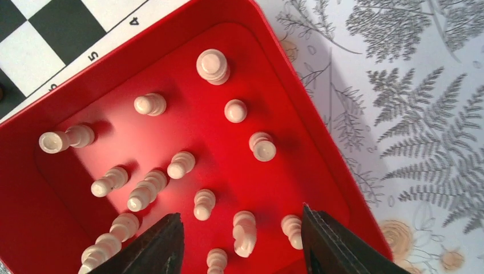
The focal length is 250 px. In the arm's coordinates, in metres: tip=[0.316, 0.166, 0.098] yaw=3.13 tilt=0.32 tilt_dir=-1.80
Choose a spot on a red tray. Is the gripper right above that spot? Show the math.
Red tray: at (56, 218)
Going straight down, the gripper lands at: (241, 169)
Offset right in the image ≈ -0.130 m
Offset up in the image ≈ -0.029 m
Image right, in the arm's axes = (cos(yaw), sin(yaw)) = (cos(3.13), sin(3.13)) = (-1.000, 0.012)
Image up, in the arm's axes = (-sin(yaw), cos(yaw)) = (-0.012, -1.000)
Move = offset right × image right + offset up × image up = -0.130 × (-1.000, 0.012) + (-0.029) × (-0.012, -1.000) = (0.130, 0.027) m
Goal = tip + move = (0.316, 0.166) + (0.130, 0.027) = (0.446, 0.193) m
Length of the move = √(0.130² + 0.027²) = 0.133 m
Lined up (within 0.02 m)? 0.133 ≥ 0.02, so no
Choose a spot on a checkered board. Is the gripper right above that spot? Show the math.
Checkered board: at (59, 33)
Going straight down, the gripper lands at: (241, 169)
Offset right in the image ≈ -0.123 m
Offset up in the image ≈ 0.098 m
Image right, in the arm's axes = (cos(yaw), sin(yaw)) = (cos(3.13), sin(3.13)) = (-1.000, 0.012)
Image up, in the arm's axes = (-sin(yaw), cos(yaw)) = (-0.012, -1.000)
Move = offset right × image right + offset up × image up = -0.123 × (-1.000, 0.012) + 0.098 × (-0.012, -1.000) = (0.122, -0.099) m
Goal = tip + move = (0.316, 0.166) + (0.122, -0.099) = (0.438, 0.067) m
Length of the move = √(0.122² + (-0.099)²) = 0.157 m
Lined up (within 0.02 m)? 0.157 ≥ 0.02, so no
